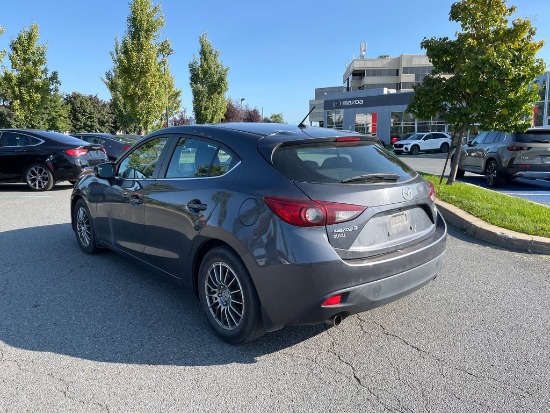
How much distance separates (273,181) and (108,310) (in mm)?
1951

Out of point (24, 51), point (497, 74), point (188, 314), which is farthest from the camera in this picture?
point (24, 51)

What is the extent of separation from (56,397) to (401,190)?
102 inches

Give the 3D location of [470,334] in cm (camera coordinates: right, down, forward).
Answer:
(148, 97, 319)

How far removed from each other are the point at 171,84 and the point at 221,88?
8.36m

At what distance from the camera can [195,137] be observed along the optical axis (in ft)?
11.8

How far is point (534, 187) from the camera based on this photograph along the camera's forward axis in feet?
37.3

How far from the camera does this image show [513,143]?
35.0ft

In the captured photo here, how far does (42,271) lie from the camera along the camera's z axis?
454 centimetres

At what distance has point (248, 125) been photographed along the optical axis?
11.9 feet

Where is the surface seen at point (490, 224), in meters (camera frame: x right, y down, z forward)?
(3.10, 0.26, 6.05)

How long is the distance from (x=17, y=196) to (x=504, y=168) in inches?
473

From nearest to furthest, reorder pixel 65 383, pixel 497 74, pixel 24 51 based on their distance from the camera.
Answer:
pixel 65 383 < pixel 497 74 < pixel 24 51

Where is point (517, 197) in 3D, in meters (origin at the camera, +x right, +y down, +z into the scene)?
(5.01, -0.18, 8.70)

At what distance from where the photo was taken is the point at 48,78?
81.5ft

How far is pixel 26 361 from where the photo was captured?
2848 mm

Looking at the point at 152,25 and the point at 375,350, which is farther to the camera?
the point at 152,25

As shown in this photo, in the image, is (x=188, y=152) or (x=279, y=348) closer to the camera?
(x=279, y=348)

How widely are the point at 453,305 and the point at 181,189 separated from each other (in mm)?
2561

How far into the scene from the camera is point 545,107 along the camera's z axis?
113 feet

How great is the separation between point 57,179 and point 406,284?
33.1 feet

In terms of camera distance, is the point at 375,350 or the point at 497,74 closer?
the point at 375,350

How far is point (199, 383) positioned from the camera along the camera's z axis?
8.54ft
